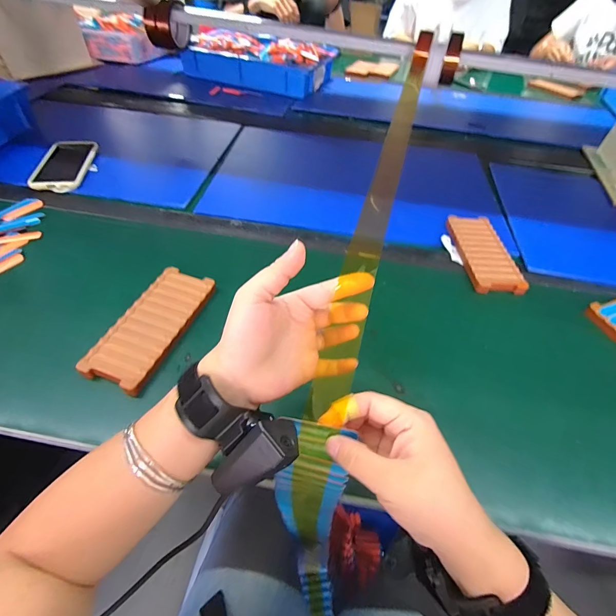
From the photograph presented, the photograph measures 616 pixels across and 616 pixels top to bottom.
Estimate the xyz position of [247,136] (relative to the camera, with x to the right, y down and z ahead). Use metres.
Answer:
(-0.147, -0.413, 0.828)

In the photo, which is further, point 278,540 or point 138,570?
point 138,570

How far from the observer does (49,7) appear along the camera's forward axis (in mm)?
961

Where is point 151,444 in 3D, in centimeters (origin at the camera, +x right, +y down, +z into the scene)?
(-11.4, 9.9, 24.9)

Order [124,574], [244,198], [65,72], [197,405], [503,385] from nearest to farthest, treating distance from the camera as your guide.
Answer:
[197,405], [503,385], [244,198], [124,574], [65,72]

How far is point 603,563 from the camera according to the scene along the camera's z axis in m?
0.948

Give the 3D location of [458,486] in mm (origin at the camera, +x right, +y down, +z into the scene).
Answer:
(96, 114, 219)

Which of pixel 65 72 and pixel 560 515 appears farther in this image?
pixel 65 72

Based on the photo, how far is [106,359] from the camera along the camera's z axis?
15.36 inches

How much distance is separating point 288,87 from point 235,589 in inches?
45.45

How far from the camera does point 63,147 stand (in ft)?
2.425

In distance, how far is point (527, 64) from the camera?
1.420 m

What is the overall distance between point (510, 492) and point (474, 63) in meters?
1.720

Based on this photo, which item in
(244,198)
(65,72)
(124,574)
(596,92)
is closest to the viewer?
(244,198)

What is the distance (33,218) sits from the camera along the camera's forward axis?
0.554 meters

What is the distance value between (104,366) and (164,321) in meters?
0.081

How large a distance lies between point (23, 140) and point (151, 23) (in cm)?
41.4

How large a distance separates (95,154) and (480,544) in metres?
0.866

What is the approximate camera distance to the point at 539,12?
6.201ft

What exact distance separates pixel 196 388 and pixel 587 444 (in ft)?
1.389

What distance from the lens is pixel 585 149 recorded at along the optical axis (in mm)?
897

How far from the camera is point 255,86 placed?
1.036m

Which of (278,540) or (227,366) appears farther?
(278,540)
